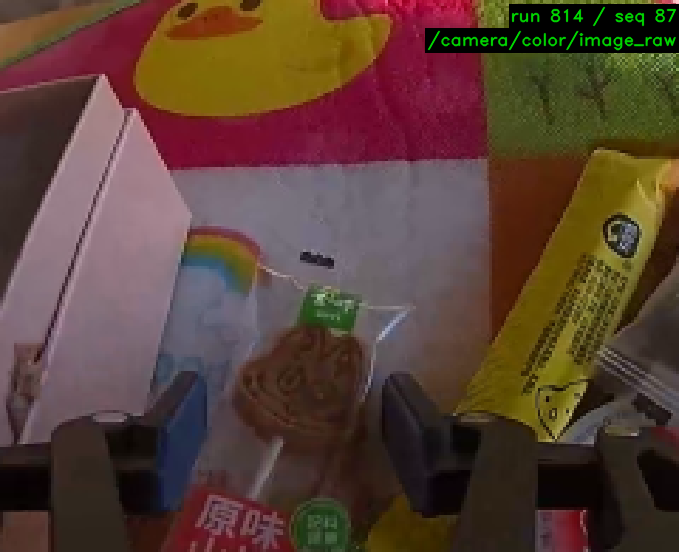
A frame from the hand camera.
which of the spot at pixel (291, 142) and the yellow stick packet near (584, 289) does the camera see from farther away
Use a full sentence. Looking at the spot at pixel (291, 142) and the yellow stick packet near (584, 289), the one further back is the spot at pixel (291, 142).
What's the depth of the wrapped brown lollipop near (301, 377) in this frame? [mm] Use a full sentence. Measured from the camera, the wrapped brown lollipop near (301, 377) is 184 millimeters away.
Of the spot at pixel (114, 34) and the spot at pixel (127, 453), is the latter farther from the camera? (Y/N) N
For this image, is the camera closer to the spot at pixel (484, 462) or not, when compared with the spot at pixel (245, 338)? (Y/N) Y
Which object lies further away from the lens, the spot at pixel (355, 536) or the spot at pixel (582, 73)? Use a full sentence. Of the pair the spot at pixel (355, 536) and the spot at pixel (582, 73), the one farther out is the spot at pixel (582, 73).
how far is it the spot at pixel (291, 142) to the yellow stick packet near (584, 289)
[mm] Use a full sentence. The direct distance between the spot at pixel (291, 142) and the yellow stick packet near (584, 289) works out to 124 millimeters.
